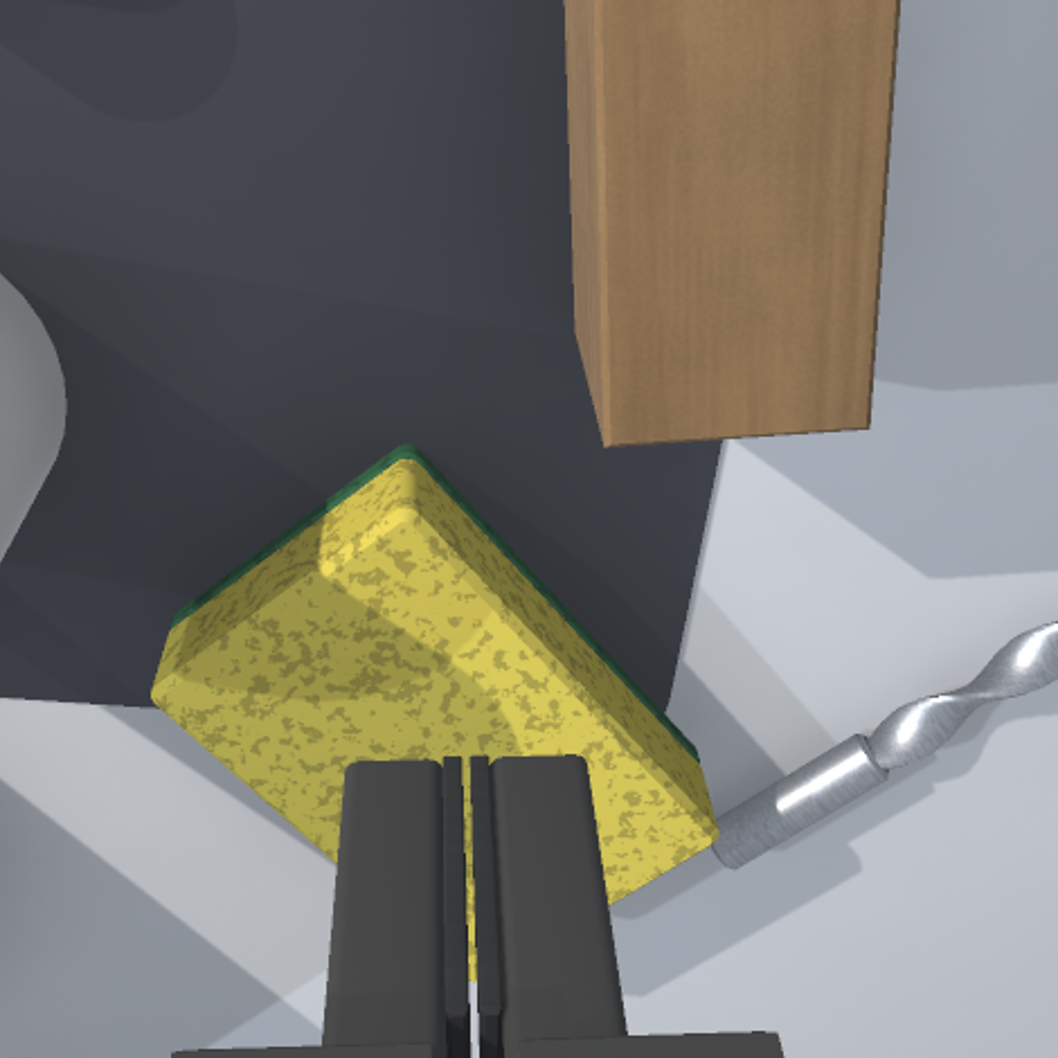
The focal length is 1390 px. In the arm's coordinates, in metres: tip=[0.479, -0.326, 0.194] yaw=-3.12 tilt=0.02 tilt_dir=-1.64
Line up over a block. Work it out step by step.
Block: at (730, 129)
Spot straight below the gripper: (450, 304)
Error right in the picture ≈ 0.044 m
Error up in the picture ≈ 0.048 m
Picture right, in the arm's axes = (cos(yaw), sin(yaw)) = (cos(-3.12), sin(-3.12)) = (-1.000, -0.022)
Picture up, in the arm's axes = (-sin(yaw), cos(yaw)) = (0.022, -1.000)
Move = error right × picture right + error up × picture up = 0.044 × (-1.000, -0.022) + 0.048 × (0.022, -1.000) = (-0.043, -0.049) m
Target = tip + move = (0.479, -0.326) + (-0.043, -0.049) = (0.436, -0.375) m
Distance to move = √((-0.043)² + (-0.049)²) = 0.065 m
Lined up before the move (within 0.02 m)? 0.065 ≥ 0.02, so no
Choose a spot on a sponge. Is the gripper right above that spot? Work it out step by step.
Sponge: at (422, 674)
Spot straight below the gripper: (450, 304)
Error right in the picture ≈ -0.009 m
Error up in the picture ≈ -0.070 m
Picture right, in the arm's axes = (cos(yaw), sin(yaw)) = (cos(-3.12), sin(-3.12)) = (-1.000, -0.022)
Picture up, in the arm's axes = (-sin(yaw), cos(yaw)) = (0.022, -1.000)
Move = error right × picture right + error up × picture up = -0.009 × (-1.000, -0.022) + (-0.070) × (0.022, -1.000) = (0.007, 0.070) m
Target = tip + move = (0.479, -0.326) + (0.007, 0.070) = (0.486, -0.256) m
Distance to move = √(0.007² + 0.070²) = 0.070 m
Lined up (within 0.02 m)? 0.070 ≥ 0.02, so no
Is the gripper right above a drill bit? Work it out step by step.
Drill bit: at (892, 743)
Spot straight below the gripper: (450, 304)
Error right in the picture ≈ 0.102 m
Error up in the picture ≈ -0.112 m
Picture right, in the arm's axes = (cos(yaw), sin(yaw)) = (cos(-3.12), sin(-3.12)) = (-1.000, -0.022)
Picture up, in the arm's axes = (-sin(yaw), cos(yaw)) = (0.022, -1.000)
Move = error right × picture right + error up × picture up = 0.102 × (-1.000, -0.022) + (-0.112) × (0.022, -1.000) = (-0.104, 0.110) m
Target = tip + move = (0.479, -0.326) + (-0.104, 0.110) = (0.375, -0.216) m
Distance to move = √((-0.104)² + 0.110²) = 0.151 m
Lined up (within 0.02 m)? 0.151 ≥ 0.02, so no
